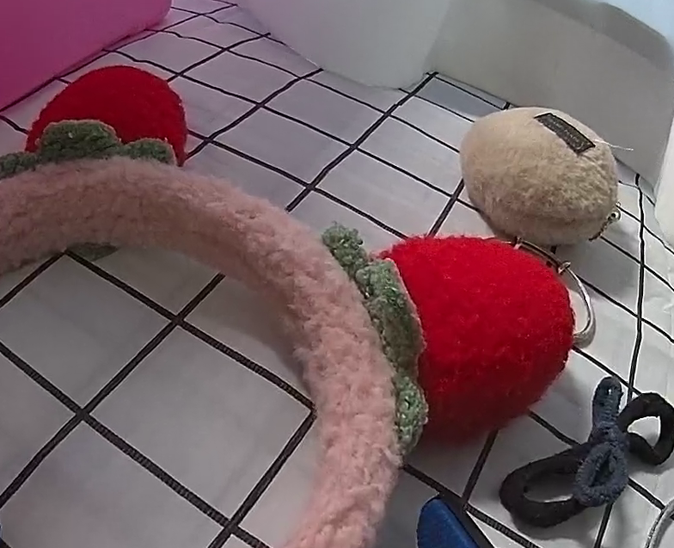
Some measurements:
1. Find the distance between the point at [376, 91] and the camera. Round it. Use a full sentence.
Seen from the camera, the point at [376, 91] lies at a depth of 27 centimeters.
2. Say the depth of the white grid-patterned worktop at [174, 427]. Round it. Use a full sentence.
In this image, the depth of the white grid-patterned worktop at [174, 427] is roughly 12 centimeters.
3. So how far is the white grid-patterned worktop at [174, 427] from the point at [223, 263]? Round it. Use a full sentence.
The point at [223, 263] lies at a distance from the white grid-patterned worktop at [174, 427] of about 5 centimeters.
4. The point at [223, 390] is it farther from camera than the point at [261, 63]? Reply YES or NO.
NO.
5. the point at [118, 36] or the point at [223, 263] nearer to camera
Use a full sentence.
In the comparison between the point at [118, 36] and the point at [223, 263], the closer to the camera is the point at [223, 263].
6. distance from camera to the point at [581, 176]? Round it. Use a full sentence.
The distance between the lens and the point at [581, 176] is 19 centimeters.
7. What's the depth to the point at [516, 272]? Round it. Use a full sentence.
The range from the camera to the point at [516, 272] is 14 centimeters.
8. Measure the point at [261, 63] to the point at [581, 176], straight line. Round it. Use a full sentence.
The distance separating the point at [261, 63] and the point at [581, 176] is roughly 17 centimeters.
